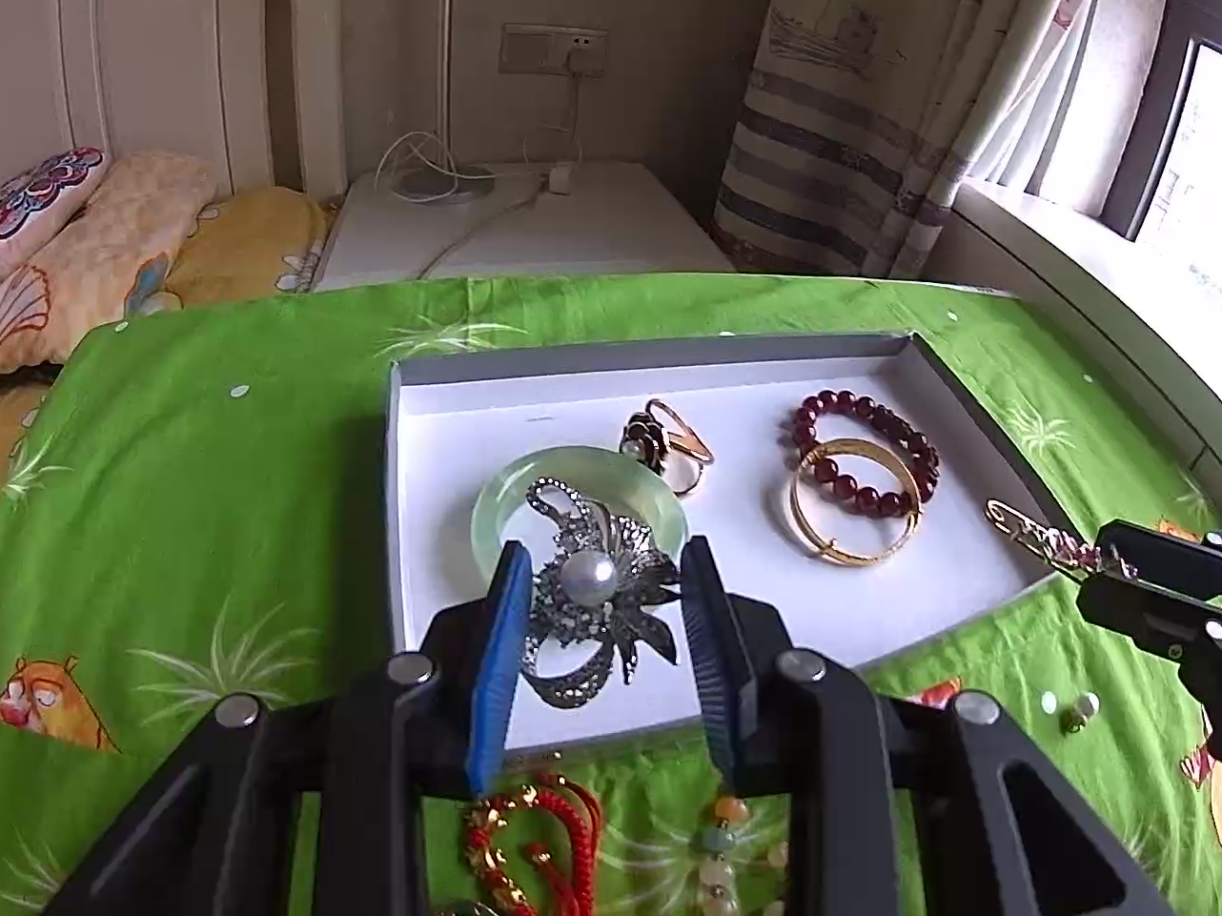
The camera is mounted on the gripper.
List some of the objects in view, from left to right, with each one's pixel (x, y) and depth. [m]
- patterned pillow: [257, 243], 0.667 m
- white shallow box: [454, 421], 0.255 m
- green jade bangle: [611, 478], 0.225 m
- dark red bead bracelet: [922, 458], 0.263 m

